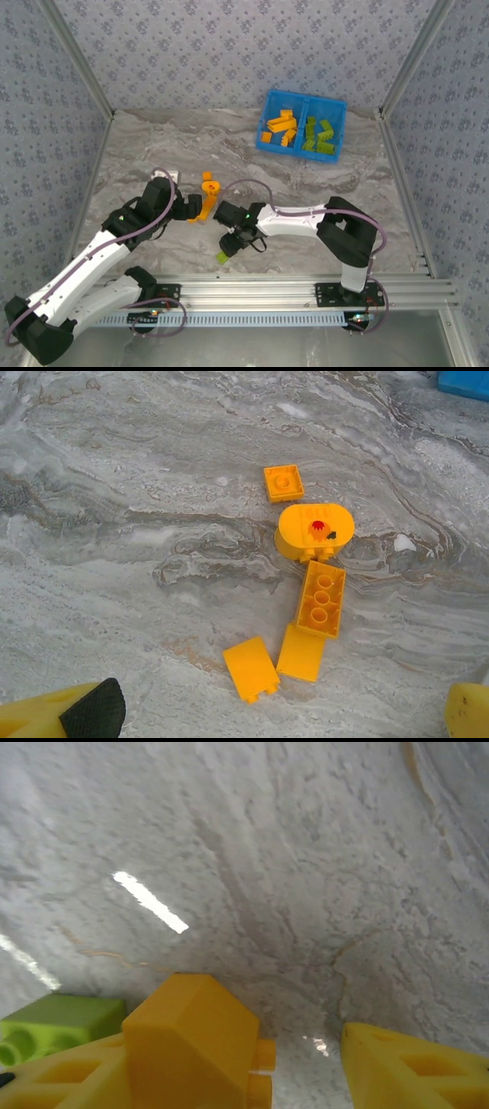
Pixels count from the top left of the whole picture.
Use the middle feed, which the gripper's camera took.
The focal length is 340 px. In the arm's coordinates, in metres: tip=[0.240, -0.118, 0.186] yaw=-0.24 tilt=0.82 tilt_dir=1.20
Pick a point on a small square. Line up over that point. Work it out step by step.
Small square: at (283, 483)
Going straight down, the gripper lands at: (251, 702)
Gap right in the picture ≈ 0.024 m
Gap up in the picture ≈ 0.189 m
Picture right, in the arm's axes = (cos(yaw), sin(yaw)) = (cos(-0.24), sin(-0.24)) = (0.971, -0.238)
Picture up, in the arm's axes = (-sin(yaw), cos(yaw)) = (0.238, 0.971)
Move = gap right * picture right + gap up * picture up = 0.024 * (0.971, -0.238) + 0.189 * (0.238, 0.971) = (0.068, 0.178) m
New position = tip + move = (0.240, -0.118) + (0.068, 0.178) = (0.308, 0.060) m
Distance to move = sqrt(0.068^2 + 0.178^2) = 0.191 m
Lined up already (within 0.02 m)? 0.191 >= 0.02, so no
